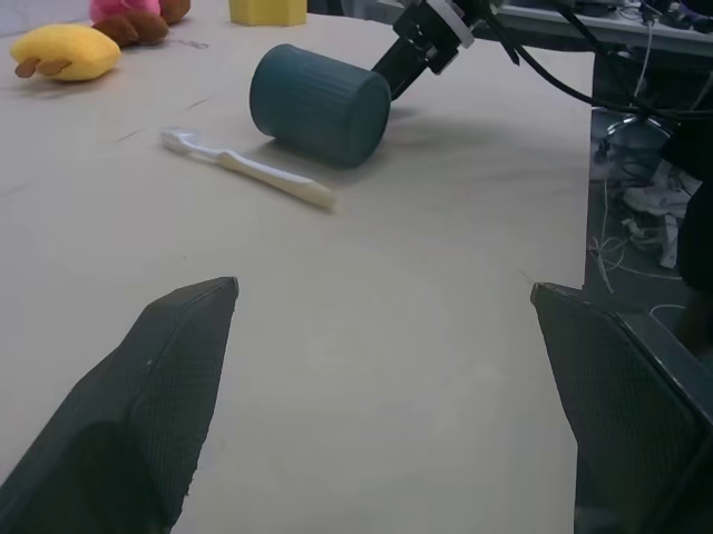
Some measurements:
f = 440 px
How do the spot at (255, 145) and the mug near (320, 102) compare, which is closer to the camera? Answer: mug near (320, 102)
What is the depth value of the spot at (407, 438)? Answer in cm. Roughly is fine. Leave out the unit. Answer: 16
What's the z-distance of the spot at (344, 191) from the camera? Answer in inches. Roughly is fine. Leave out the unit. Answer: 12
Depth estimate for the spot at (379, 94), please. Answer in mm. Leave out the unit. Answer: 301
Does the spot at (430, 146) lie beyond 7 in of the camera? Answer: yes
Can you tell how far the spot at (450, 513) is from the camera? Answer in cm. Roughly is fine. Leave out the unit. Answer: 14
